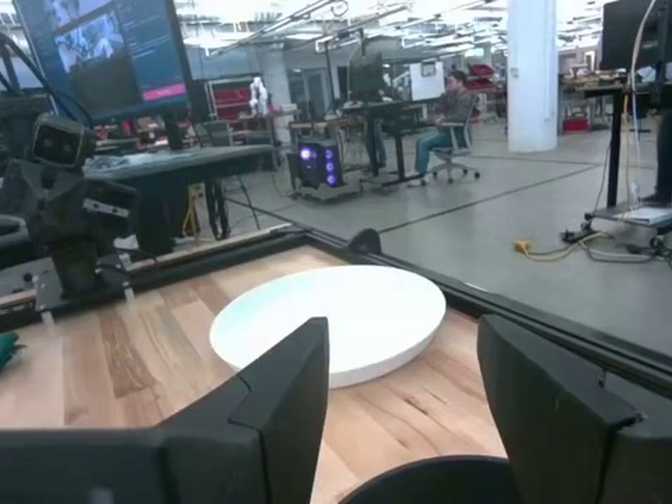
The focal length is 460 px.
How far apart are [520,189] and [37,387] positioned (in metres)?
4.490

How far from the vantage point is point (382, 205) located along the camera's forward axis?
14.665 feet

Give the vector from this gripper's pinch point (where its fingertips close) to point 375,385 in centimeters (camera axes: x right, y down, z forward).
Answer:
(2.0, 10.3, 30.5)

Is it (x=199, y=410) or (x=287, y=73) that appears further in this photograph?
(x=287, y=73)

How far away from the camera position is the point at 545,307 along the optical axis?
2.240m

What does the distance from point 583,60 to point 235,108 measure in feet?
12.456

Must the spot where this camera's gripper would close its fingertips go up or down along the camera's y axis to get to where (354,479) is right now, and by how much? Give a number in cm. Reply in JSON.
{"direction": "down", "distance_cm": 13.9}

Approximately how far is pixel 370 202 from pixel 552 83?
232.8 centimetres

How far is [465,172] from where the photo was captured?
508.1 cm

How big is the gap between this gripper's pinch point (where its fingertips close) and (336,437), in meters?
0.281

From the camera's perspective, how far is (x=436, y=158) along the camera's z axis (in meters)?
5.251

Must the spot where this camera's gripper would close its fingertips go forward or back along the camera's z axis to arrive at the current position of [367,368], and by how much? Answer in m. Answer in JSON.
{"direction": "forward", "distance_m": 0.299}

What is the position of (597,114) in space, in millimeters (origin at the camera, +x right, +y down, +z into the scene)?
(3409, -1801, 5737)

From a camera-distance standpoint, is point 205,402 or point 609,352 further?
point 609,352

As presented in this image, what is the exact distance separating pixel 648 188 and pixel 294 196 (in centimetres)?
335.9

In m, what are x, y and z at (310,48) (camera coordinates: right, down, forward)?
(-0.278, -2.242, 5.032)

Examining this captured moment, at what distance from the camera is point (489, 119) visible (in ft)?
19.246

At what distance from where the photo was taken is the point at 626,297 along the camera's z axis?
7.237ft

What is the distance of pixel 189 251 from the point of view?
86.9cm

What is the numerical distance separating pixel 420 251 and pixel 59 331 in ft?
9.106

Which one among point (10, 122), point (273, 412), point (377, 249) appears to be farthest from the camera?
point (377, 249)

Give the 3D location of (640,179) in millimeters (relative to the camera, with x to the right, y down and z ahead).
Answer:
(2473, -586, 3543)

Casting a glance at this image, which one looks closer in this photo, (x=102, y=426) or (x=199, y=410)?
(x=199, y=410)

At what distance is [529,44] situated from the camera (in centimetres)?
462.1

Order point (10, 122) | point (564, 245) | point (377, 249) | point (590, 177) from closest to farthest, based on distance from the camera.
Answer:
point (10, 122) → point (377, 249) → point (564, 245) → point (590, 177)

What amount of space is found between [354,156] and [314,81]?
92.7cm

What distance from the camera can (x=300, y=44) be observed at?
4.996 m
